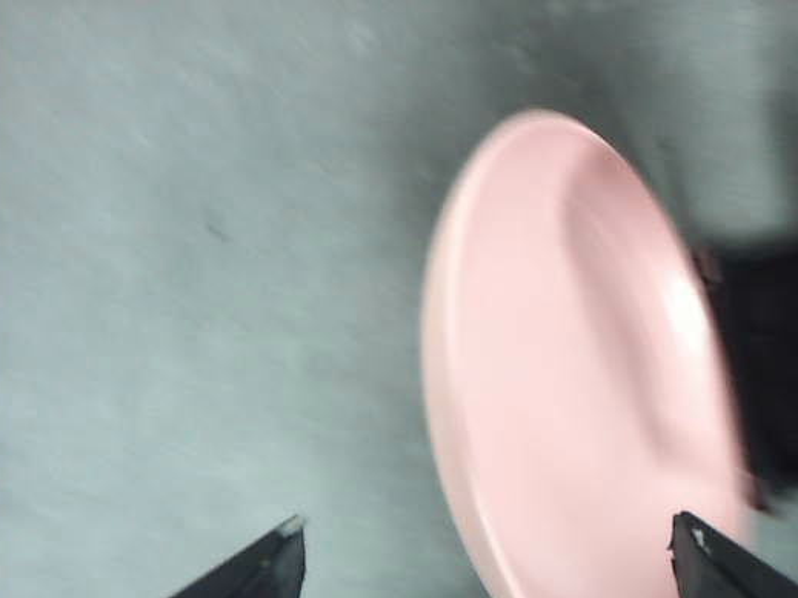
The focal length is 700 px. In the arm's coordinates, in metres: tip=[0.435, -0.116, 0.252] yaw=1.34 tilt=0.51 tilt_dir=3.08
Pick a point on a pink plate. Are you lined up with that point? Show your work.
Pink plate: at (572, 417)
Spot straight below the gripper: (526, 508)
Offset right in the picture: about 0.017 m
Offset up in the picture: about 0.033 m
Picture right, in the arm's axes = (cos(yaw), sin(yaw)) = (cos(1.34), sin(1.34)) = (0.229, 0.973)
Picture up, in the arm's axes = (-sin(yaw), cos(yaw)) = (-0.973, 0.229)
Move = offset right * picture right + offset up * picture up = 0.017 * (0.229, 0.973) + 0.033 * (-0.973, 0.229) = (-0.028, 0.024) m
Target = tip + move = (0.435, -0.116) + (-0.028, 0.024) = (0.407, -0.092) m
Length of the move = sqrt((-0.028)^2 + 0.024^2) = 0.037 m
Lined up (within 0.02 m)? 0.037 >= 0.02, so no
